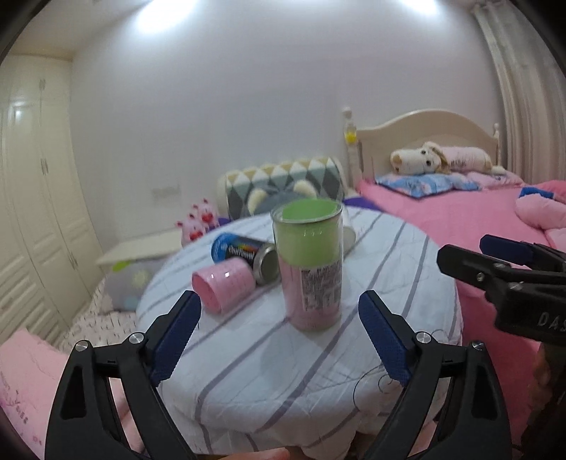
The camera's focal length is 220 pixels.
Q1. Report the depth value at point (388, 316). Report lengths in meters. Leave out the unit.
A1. 0.08

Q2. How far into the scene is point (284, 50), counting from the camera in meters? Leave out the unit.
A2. 1.01

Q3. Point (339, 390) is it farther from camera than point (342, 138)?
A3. no

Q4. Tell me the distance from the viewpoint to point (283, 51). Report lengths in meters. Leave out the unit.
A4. 1.02

